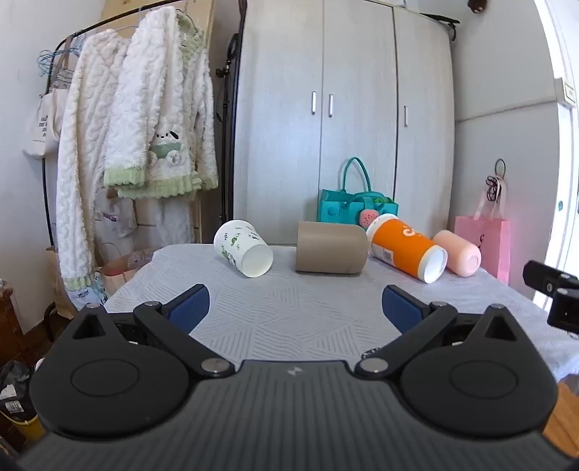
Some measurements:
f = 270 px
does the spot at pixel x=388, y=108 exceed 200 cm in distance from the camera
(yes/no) No.
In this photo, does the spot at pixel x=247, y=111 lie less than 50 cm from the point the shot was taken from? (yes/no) No.
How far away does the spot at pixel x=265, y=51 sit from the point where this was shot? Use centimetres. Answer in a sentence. The estimated depth of the spot at pixel x=265, y=51 from the camera is 95.1 cm.
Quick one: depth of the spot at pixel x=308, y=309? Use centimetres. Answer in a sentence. The range from the camera to the spot at pixel x=308, y=309 is 29.9 cm.
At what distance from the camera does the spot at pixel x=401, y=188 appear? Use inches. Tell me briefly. The depth of the spot at pixel x=401, y=188 is 45.4 in.
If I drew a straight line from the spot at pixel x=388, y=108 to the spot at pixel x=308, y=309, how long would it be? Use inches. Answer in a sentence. The vector from the spot at pixel x=388, y=108 to the spot at pixel x=308, y=309 has a length of 41.7 in.
